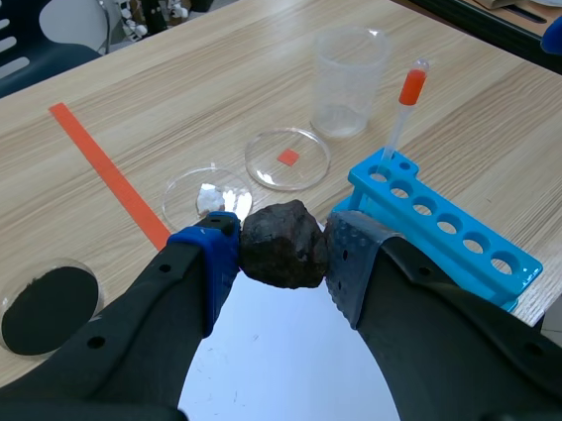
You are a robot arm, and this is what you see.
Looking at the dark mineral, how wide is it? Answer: 3.2 cm
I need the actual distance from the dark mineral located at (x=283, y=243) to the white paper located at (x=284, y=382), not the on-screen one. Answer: 19.9 cm
